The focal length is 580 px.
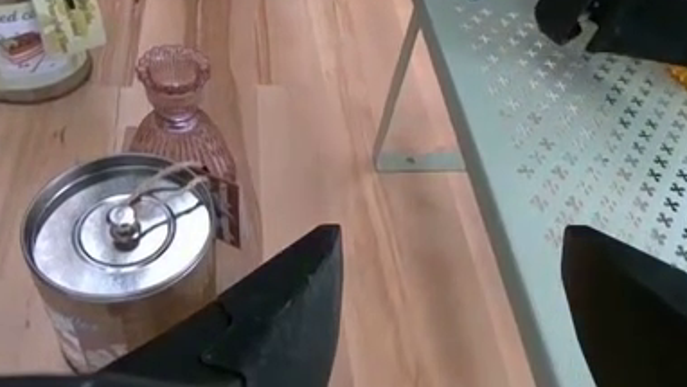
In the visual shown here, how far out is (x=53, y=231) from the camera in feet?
0.835

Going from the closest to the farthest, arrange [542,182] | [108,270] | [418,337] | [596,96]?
1. [542,182]
2. [108,270]
3. [596,96]
4. [418,337]

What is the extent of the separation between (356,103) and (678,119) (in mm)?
251

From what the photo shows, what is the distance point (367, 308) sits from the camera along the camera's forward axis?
1.155 ft

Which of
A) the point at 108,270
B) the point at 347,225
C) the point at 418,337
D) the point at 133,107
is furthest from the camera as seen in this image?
the point at 133,107

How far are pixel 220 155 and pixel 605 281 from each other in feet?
1.078

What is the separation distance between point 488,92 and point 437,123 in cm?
20.6

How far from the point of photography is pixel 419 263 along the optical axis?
377 mm

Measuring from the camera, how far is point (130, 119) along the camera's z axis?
1.370 ft

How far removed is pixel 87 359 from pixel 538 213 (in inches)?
8.31

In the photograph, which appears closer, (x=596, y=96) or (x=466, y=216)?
(x=596, y=96)

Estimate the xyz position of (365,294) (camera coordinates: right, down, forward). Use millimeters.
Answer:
(15, 60, 358)

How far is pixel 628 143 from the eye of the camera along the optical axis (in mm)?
251

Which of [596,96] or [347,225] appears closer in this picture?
[596,96]

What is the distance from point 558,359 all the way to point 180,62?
0.249 meters

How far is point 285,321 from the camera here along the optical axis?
0.072 metres

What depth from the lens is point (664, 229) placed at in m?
0.220

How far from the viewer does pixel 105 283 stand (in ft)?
0.801

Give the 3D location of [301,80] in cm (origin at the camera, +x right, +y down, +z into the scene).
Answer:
(-3.3, -9.1, 47.0)

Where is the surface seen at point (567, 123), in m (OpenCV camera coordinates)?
(0.101, -0.032, 0.253)

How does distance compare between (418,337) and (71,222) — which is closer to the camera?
(71,222)

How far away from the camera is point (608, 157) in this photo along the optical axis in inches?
9.53

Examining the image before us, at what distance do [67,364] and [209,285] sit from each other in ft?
0.293
